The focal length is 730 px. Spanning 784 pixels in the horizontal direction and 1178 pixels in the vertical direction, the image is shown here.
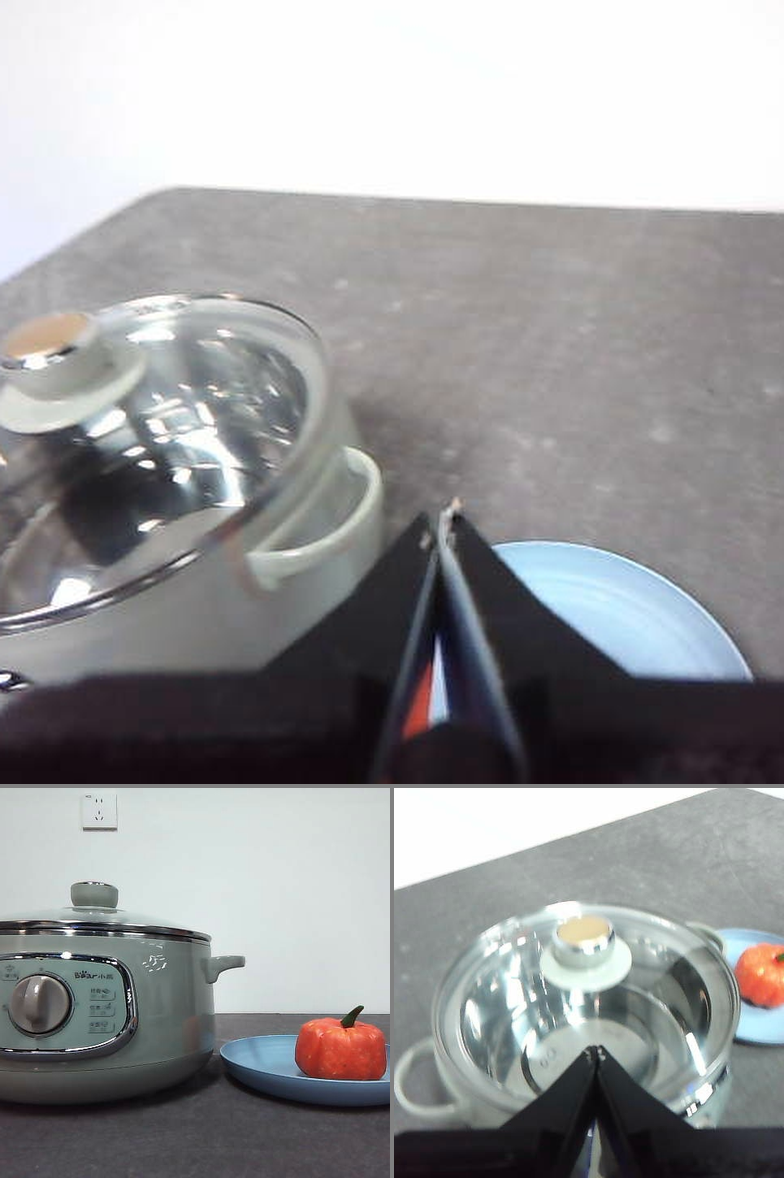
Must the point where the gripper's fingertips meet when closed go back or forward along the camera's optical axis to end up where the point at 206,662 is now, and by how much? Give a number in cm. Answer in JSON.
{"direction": "forward", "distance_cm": 19.4}

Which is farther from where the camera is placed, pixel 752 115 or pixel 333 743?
pixel 752 115

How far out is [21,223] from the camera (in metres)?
1.285

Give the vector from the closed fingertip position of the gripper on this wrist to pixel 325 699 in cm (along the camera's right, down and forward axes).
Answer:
(-1.3, -0.2, -7.8)

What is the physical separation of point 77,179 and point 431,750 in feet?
4.044

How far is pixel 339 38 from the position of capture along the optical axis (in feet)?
2.683

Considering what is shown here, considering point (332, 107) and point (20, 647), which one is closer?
point (20, 647)

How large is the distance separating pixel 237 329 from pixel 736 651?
321mm

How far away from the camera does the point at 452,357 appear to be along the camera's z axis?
23.95 inches

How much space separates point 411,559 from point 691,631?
30.8 centimetres

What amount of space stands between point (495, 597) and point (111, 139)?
3.711 feet

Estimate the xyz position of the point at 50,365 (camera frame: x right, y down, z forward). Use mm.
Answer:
(-151, -12, 338)

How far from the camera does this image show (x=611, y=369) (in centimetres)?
55.6

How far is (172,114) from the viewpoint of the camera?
3.277 ft

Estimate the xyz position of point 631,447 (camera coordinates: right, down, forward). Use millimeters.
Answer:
(162, 37, 489)

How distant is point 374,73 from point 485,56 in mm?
136

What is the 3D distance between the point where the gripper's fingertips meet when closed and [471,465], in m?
0.375

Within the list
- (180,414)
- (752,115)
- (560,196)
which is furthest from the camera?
(560,196)

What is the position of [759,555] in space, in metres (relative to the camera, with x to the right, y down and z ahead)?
(0.206, 0.091, 0.404)

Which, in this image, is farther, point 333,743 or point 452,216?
point 452,216

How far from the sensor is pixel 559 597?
402 millimetres

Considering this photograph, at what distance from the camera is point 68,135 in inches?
43.64

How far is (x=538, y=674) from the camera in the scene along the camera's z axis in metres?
0.078

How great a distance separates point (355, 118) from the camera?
872mm

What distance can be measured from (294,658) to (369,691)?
20mm

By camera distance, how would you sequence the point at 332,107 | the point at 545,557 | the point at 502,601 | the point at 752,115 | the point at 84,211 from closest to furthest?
the point at 502,601, the point at 545,557, the point at 752,115, the point at 332,107, the point at 84,211

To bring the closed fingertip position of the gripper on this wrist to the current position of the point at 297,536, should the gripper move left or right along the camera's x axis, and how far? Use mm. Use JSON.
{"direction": "left", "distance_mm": 51}
